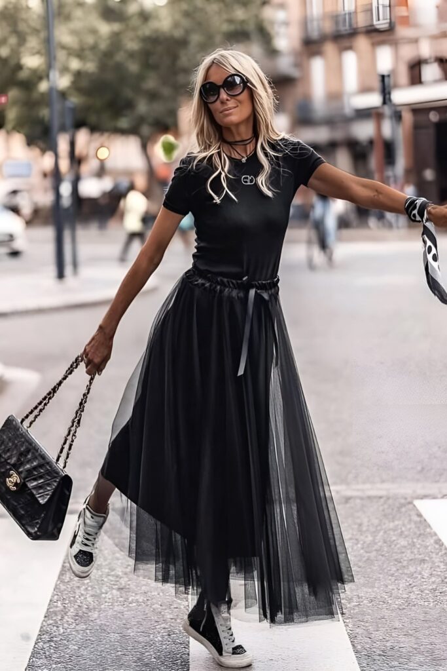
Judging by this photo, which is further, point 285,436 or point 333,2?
point 333,2

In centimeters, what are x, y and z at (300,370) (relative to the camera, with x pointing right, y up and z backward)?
(62, -28, -951)

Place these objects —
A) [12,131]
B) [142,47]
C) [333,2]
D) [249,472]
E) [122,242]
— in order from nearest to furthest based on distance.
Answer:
[249,472], [333,2], [122,242], [142,47], [12,131]

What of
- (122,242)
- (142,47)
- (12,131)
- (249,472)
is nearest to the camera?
(249,472)

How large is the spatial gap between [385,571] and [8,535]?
5.52ft

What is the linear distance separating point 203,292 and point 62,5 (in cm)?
4084

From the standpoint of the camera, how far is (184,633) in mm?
3910

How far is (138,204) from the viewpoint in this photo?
22297mm

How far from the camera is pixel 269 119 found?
363 cm

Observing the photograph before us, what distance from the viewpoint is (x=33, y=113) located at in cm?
4544

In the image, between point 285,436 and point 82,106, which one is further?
point 82,106

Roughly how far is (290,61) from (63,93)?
850cm

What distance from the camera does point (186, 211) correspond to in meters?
3.59

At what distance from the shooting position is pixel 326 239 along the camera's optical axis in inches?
821

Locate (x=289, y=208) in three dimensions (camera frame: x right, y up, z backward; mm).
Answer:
(207, 398, -3688)

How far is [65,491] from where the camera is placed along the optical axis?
3775 millimetres

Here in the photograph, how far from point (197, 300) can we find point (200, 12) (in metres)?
39.4

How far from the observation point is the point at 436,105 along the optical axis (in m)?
5.71

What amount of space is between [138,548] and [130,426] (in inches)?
15.0

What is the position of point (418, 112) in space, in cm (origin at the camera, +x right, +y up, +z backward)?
(143, 164, -866)

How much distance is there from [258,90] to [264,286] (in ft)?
1.94

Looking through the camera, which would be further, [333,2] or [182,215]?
[333,2]

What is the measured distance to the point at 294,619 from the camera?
352 cm
